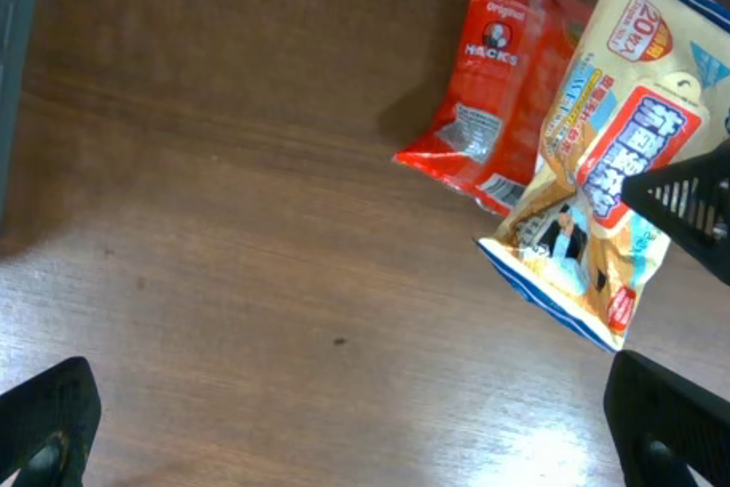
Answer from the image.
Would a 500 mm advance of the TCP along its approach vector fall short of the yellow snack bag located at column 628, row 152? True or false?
False.
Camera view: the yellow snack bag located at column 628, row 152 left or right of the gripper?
Right.
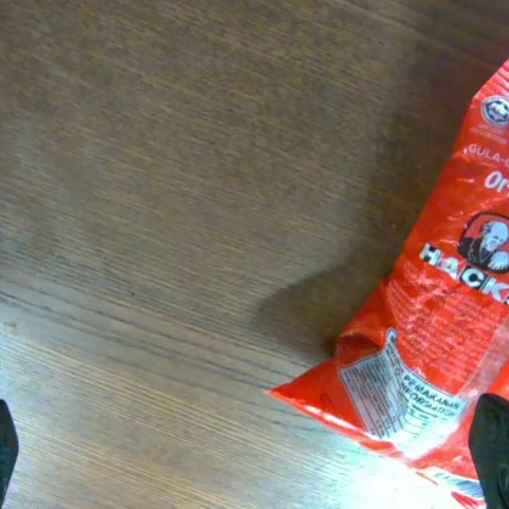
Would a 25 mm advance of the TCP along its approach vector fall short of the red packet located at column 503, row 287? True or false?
True.
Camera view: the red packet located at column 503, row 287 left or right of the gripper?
Right.
